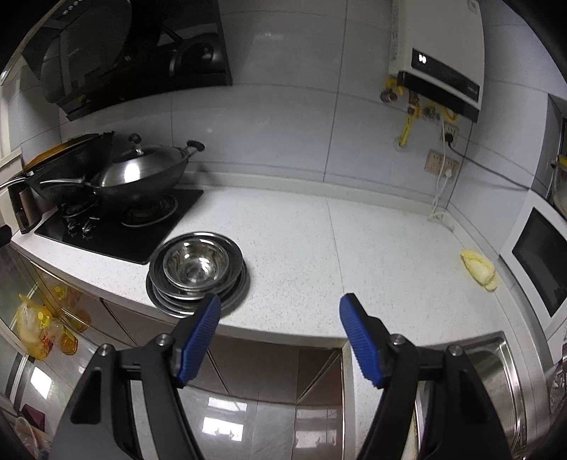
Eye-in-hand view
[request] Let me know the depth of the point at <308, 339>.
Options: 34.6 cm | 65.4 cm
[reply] 34.6 cm
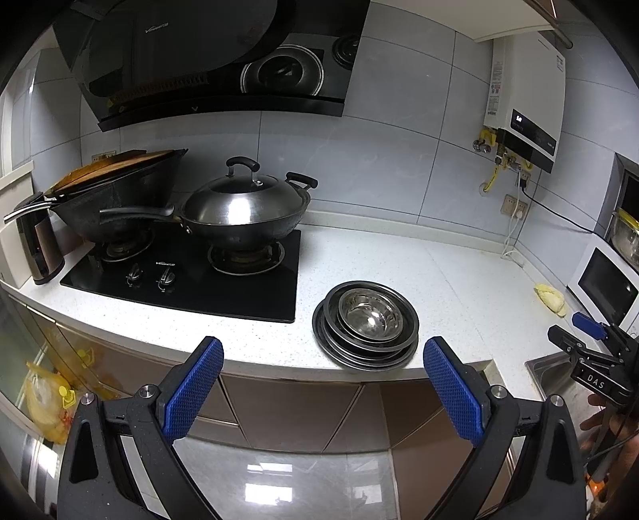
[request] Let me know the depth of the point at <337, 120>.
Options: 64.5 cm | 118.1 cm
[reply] 64.5 cm
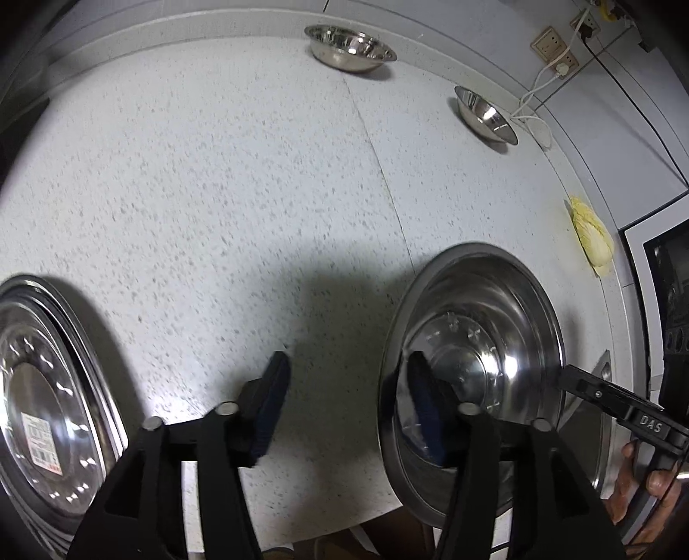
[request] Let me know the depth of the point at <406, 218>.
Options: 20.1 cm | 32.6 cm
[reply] 20.1 cm
